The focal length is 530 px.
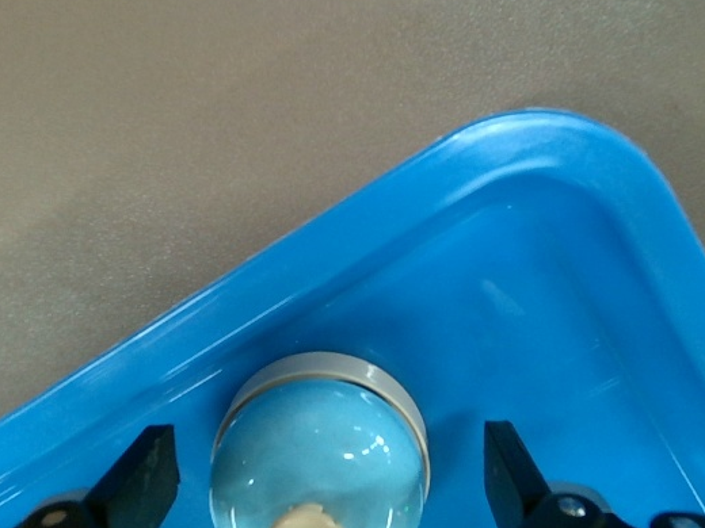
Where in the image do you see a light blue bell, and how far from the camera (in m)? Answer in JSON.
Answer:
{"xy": [320, 456], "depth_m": 0.129}

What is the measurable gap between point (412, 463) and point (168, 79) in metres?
0.12

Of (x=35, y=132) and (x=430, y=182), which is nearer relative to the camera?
(x=430, y=182)

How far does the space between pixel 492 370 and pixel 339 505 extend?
0.198 ft

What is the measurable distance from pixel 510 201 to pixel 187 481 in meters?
0.13

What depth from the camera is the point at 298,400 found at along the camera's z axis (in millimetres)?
138

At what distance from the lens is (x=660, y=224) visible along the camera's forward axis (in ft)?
0.39

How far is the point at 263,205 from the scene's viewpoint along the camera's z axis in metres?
0.15

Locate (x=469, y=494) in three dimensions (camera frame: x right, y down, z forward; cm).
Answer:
(3.7, 7.3, 16.8)

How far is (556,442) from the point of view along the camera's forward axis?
162mm

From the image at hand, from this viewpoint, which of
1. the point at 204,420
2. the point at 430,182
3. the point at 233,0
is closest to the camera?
the point at 430,182

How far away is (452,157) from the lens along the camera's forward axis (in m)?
0.12

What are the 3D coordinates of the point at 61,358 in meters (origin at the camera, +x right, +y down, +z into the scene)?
(-0.092, 0.030, 0.168)

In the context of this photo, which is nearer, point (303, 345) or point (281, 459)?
point (281, 459)

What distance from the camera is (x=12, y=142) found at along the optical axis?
0.15 m

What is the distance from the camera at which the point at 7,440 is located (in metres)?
0.14

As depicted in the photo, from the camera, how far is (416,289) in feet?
0.51

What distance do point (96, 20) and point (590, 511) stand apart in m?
0.17
